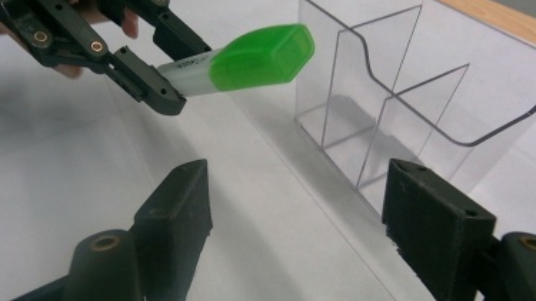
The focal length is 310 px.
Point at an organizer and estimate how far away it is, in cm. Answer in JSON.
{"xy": [425, 93], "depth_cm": 16.3}
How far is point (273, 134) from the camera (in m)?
0.251
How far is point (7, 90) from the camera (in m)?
0.292
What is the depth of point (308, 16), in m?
0.180
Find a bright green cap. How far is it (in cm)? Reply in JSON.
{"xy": [265, 57], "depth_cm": 11.0}
